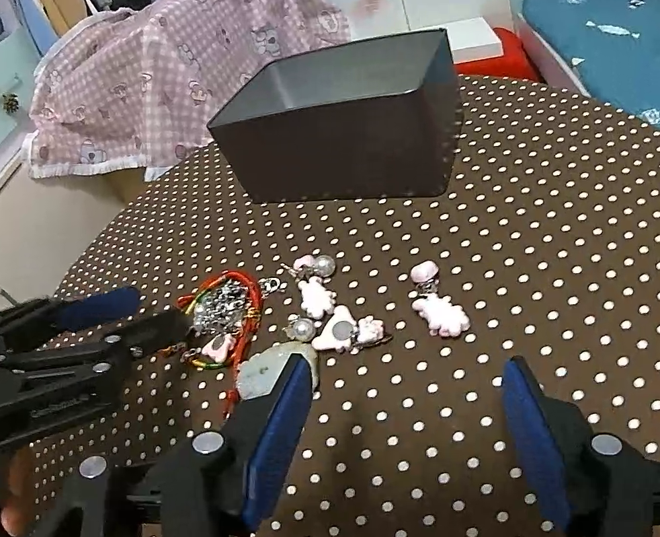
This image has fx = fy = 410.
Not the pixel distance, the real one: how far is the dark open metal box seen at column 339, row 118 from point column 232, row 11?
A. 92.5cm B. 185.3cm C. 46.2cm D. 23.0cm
A
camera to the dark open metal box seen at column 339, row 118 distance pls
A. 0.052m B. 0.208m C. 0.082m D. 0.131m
B
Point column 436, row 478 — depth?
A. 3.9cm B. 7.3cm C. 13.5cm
C
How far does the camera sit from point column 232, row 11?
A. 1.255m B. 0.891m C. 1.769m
B
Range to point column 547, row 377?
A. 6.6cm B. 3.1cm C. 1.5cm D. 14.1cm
D
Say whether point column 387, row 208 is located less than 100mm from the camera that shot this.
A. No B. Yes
A
